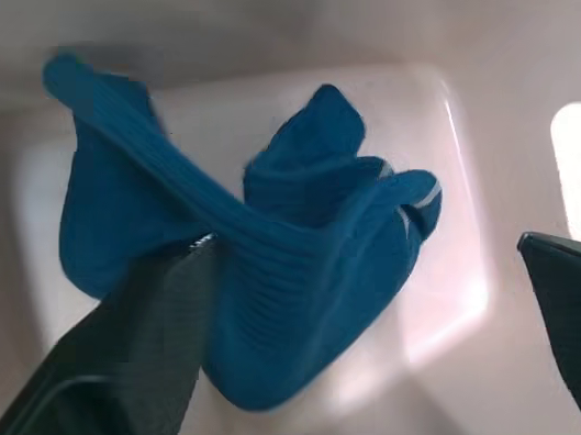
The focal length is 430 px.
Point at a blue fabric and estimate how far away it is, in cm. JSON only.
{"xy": [321, 247], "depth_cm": 9.5}
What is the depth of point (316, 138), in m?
0.162
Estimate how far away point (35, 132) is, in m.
0.130
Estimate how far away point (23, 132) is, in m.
0.128
